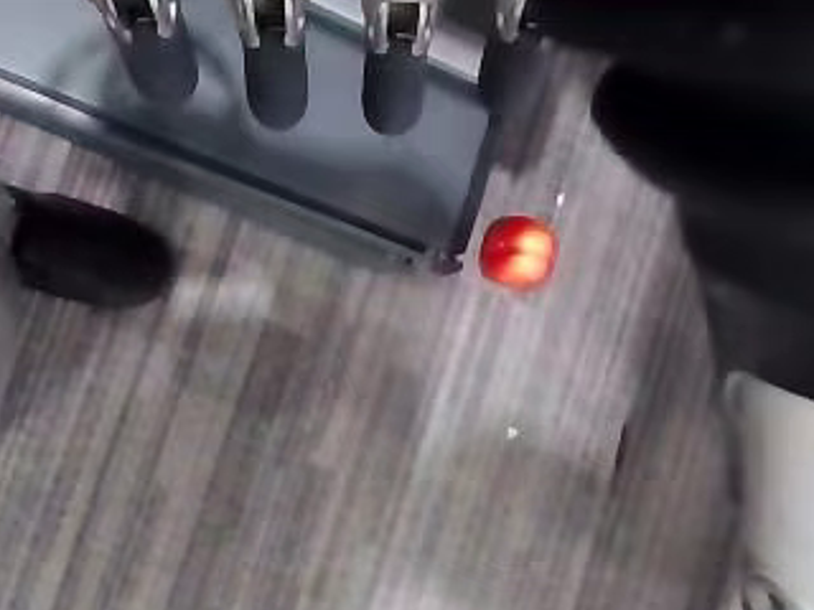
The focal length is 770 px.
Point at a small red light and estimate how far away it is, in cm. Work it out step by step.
Location: (517, 255)
Endpoints: (518, 214), (518, 291)
Apparent size = 291 - 214 = 77 px
Actual size ~ 6.1 cm
Depth = focal length * actual size / apparent size = 770 * 6.1 / 77 = 61.0 cm
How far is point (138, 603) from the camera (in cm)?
56.8
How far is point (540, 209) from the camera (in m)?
0.67
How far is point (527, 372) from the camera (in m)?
0.67
